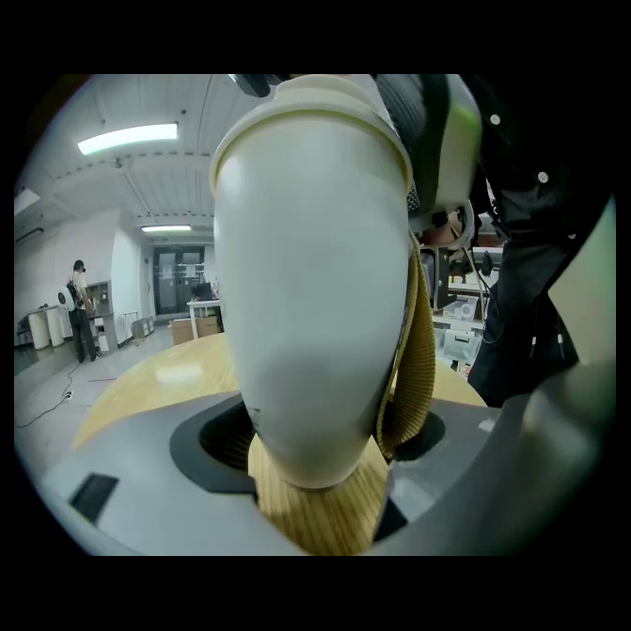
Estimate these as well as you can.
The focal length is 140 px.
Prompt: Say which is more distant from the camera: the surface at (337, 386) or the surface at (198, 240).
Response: the surface at (198, 240)

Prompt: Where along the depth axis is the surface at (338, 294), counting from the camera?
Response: 4.1 cm

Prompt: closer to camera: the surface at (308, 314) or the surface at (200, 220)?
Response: the surface at (308, 314)

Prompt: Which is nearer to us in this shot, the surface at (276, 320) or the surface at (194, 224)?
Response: the surface at (276, 320)

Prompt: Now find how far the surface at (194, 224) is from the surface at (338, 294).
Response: 458.5 cm

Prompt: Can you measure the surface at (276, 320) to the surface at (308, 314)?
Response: 1.0 cm

